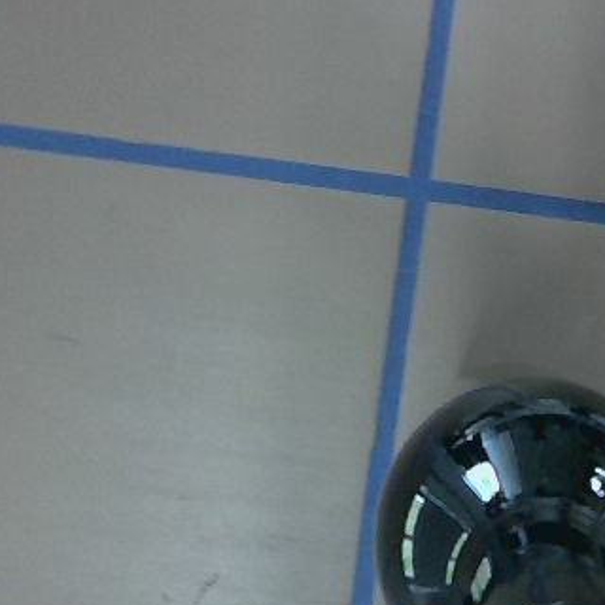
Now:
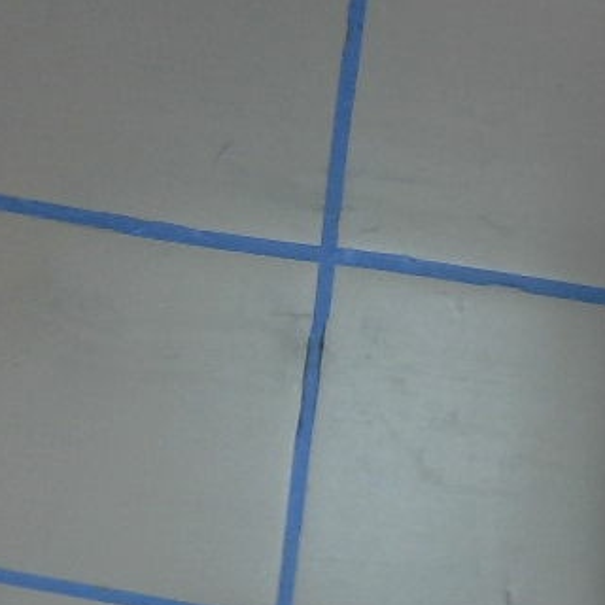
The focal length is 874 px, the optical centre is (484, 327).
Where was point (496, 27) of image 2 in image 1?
hidden
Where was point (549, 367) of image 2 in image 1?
out of view
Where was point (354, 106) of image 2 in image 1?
hidden
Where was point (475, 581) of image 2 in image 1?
out of view
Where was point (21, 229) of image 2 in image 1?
out of view
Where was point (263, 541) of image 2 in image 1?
out of view
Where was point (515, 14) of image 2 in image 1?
hidden
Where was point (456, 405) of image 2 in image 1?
out of view
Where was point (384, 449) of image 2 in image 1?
out of view
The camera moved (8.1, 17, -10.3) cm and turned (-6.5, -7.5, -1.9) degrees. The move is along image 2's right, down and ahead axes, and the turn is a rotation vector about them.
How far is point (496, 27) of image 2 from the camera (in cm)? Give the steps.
Same point in image 1: hidden, so can't triangulate
Depth ~ 49.7 cm
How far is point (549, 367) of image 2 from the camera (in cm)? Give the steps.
Same point in image 1: out of view, so can't triangulate
Depth ~ 52.0 cm
